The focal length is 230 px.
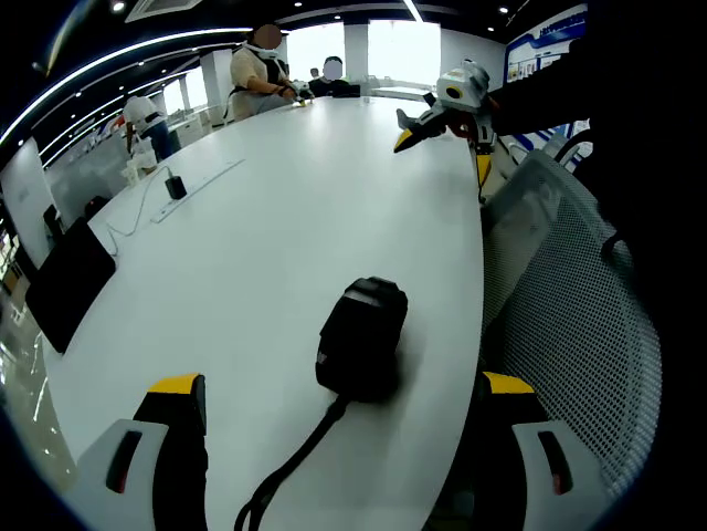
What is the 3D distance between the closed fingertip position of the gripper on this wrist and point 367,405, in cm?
8.1

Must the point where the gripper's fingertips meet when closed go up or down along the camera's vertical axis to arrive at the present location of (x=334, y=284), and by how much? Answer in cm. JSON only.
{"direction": "up", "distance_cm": 4.1}

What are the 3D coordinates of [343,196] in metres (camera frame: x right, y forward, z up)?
(-0.009, 0.388, 0.124)

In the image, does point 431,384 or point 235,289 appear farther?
point 235,289

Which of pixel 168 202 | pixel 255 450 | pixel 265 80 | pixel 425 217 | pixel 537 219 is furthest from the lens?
pixel 265 80

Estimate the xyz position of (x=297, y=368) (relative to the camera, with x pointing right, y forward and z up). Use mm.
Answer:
(-46, 196, -90)

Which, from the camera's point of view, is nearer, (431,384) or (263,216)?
(431,384)

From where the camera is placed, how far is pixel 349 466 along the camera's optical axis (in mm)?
137

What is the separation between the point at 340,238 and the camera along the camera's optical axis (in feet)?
1.03

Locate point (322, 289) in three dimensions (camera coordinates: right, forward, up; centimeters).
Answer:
(-2.9, 25.6, -2.2)

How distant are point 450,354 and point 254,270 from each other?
242 millimetres

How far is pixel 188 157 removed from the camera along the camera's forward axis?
2.214 feet

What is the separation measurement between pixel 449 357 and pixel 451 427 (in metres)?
0.07

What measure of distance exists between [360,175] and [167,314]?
0.41m

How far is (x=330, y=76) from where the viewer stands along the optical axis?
1.84m

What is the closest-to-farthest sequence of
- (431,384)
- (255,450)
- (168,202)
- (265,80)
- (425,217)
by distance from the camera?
(255,450)
(431,384)
(425,217)
(168,202)
(265,80)

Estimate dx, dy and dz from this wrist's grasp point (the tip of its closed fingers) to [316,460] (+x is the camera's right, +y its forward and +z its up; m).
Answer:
(-0.029, 0.024, -0.094)

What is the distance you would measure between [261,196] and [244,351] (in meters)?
0.30

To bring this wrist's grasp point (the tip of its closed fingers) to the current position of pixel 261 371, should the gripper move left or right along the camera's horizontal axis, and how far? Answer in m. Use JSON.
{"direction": "left", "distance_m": 0.084}

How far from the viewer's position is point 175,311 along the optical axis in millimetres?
232

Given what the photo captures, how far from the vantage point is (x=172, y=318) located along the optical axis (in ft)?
0.74

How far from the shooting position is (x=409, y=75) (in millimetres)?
3348

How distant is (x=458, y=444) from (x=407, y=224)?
28.9 centimetres

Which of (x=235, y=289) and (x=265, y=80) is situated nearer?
(x=235, y=289)

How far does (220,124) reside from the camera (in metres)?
4.08

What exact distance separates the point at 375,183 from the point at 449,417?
392mm

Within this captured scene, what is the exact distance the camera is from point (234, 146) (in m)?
0.67
